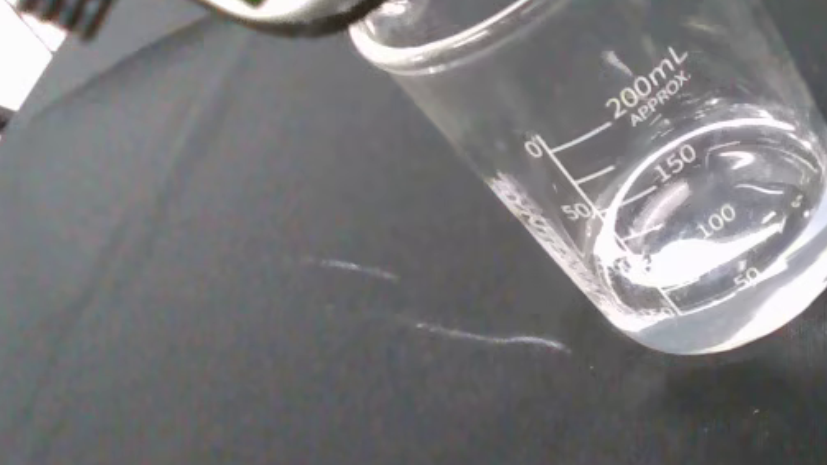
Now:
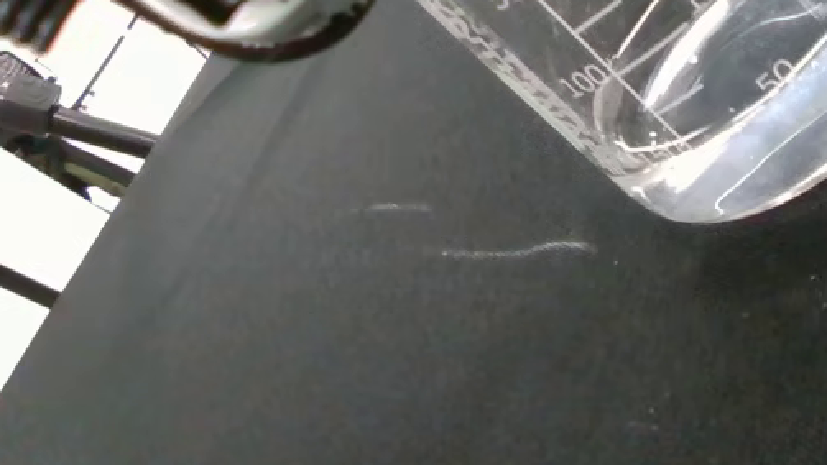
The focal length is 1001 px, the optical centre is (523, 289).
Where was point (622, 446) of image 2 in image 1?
out of view
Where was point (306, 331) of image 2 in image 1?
[271, 372]
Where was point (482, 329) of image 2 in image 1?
[469, 402]
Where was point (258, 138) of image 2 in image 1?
[163, 151]
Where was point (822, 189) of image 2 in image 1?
[758, 344]
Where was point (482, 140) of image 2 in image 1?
[443, 223]
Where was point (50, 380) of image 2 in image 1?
out of view
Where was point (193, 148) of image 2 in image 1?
[69, 139]
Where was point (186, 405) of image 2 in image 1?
[132, 424]
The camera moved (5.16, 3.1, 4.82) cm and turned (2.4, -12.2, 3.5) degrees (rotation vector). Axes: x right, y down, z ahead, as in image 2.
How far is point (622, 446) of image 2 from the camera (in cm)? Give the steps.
Same point in image 1: out of view, so can't triangulate
Depth ≈ 15.4 cm
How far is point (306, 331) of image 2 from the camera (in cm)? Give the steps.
Same point in image 1: (271, 372)
Lens distortion: small
With the camera's turn undone = (271, 372) rotated by (-2.4, 12.2, -3.5) degrees = (495, 420)
Shift in x = 495 - 306 = 189 px
Pixels from centre = 495 - 523 = -28 px
Depth = (focal length · move right - pixels from centre · move ahead) / shift = (1001 · 5.16 - (-28) · 4.82) / 189 = (5165.16 - (-134.96)) / 189 = 5300.12 / 189 = 28.0 cm
